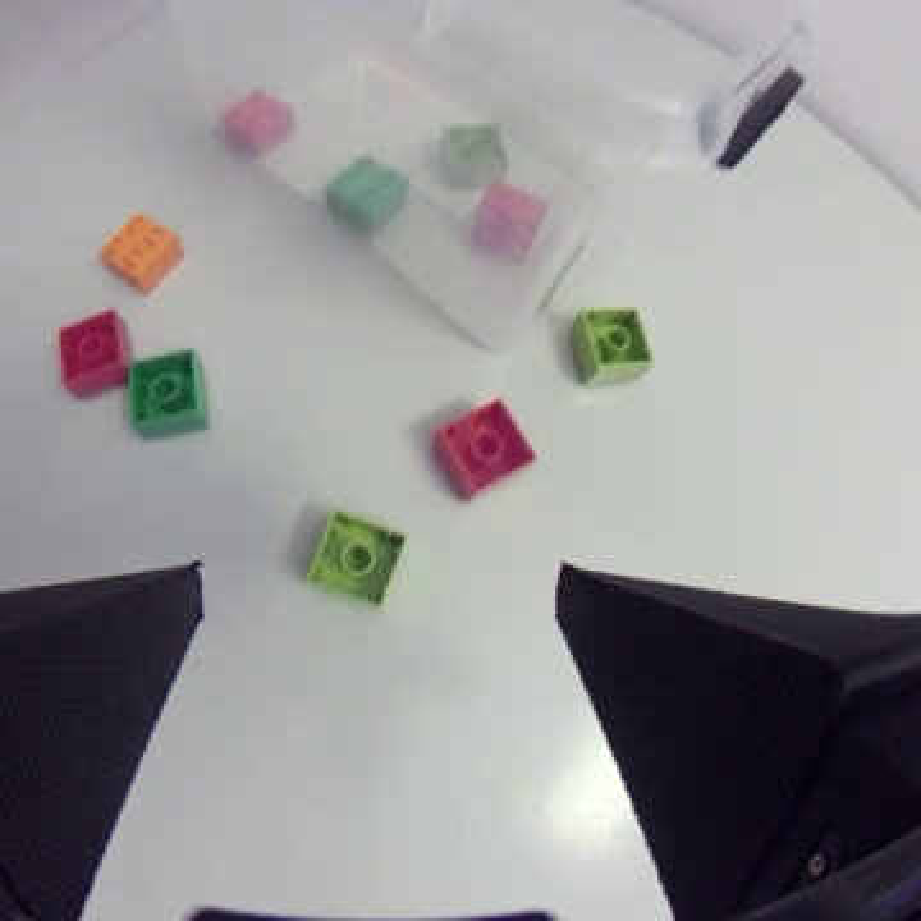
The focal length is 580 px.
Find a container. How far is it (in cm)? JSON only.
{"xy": [551, 257], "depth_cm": 18.6}
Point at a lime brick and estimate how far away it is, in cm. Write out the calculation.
Pixel: (356, 553)
Endpoints: (319, 544), (393, 573)
Apparent span = √((393 − 319)² + (573 − 544)²) = 79 px
Physical span ≈ 3.2 cm
Depth = focal length × physical span / apparent span = 580 × 3.2 / 79 = 23.5 cm
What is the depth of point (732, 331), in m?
0.291
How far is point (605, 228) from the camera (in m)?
0.309
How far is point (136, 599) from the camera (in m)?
0.078
